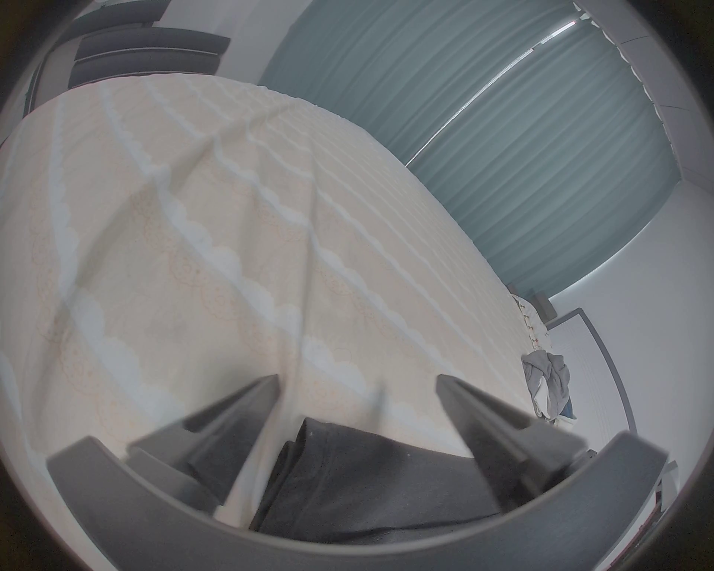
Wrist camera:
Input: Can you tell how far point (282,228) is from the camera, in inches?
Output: 5.7 in
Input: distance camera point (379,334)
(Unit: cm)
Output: 15.4 cm
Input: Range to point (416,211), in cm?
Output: 45.7 cm
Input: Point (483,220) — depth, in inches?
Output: 50.1 in
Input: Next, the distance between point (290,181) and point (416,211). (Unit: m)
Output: 0.361 m
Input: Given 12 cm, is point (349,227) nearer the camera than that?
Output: No
